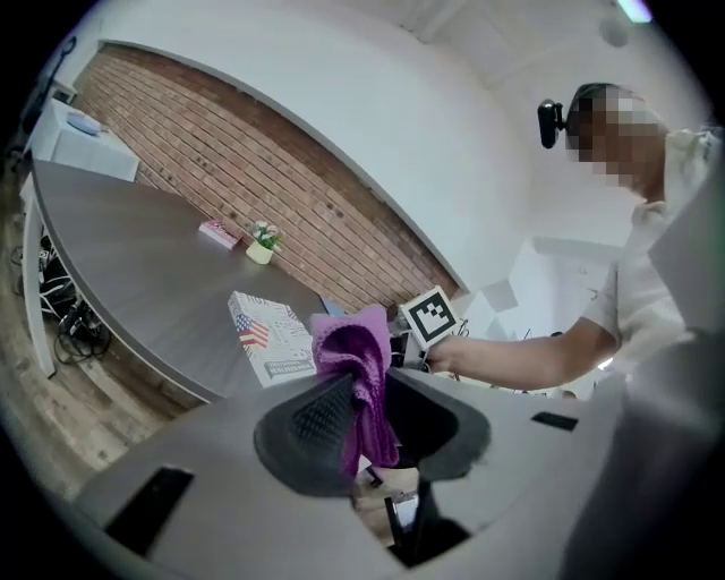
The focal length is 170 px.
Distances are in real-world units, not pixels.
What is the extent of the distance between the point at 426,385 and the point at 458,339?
0.650ft

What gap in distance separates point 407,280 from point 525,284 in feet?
3.34

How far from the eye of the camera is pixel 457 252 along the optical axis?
1.05m

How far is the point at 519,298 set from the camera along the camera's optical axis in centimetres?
111.3

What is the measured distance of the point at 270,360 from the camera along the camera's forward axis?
0.24m

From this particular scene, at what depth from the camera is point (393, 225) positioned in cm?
101.6

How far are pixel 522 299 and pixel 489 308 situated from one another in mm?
310

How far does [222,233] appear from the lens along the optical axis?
1.889ft

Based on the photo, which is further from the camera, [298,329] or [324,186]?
[324,186]

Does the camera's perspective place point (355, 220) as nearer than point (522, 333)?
Yes

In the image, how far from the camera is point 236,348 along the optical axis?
0.806 feet

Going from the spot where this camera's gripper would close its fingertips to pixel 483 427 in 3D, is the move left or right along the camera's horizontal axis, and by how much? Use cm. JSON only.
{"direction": "right", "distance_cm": 3.1}

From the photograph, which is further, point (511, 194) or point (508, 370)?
point (511, 194)

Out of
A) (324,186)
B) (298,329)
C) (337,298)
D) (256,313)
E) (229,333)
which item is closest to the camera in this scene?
(229,333)

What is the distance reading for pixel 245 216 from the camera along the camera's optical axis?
2.446ft

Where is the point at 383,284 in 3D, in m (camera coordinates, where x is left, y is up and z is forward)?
(-0.116, 0.008, 1.098)

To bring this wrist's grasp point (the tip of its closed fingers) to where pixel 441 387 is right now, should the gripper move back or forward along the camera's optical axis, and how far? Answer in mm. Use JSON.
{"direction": "back", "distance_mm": 32}

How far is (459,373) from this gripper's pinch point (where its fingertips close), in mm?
215

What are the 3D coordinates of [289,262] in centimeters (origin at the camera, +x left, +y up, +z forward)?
(41.4, 13.0, 88.1)

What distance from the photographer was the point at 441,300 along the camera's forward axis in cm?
22.3

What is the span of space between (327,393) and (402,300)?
1132 mm

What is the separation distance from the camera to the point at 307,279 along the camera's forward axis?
93.5 centimetres

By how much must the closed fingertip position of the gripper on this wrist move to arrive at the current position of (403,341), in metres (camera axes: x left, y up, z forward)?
(-0.046, -0.024, 0.120)

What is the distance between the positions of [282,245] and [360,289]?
521 mm

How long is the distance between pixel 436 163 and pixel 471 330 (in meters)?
1.23

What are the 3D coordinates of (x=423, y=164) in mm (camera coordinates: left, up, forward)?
(-327, 691, 826)

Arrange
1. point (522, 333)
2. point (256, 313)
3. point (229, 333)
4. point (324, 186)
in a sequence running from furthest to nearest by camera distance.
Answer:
point (522, 333)
point (324, 186)
point (256, 313)
point (229, 333)
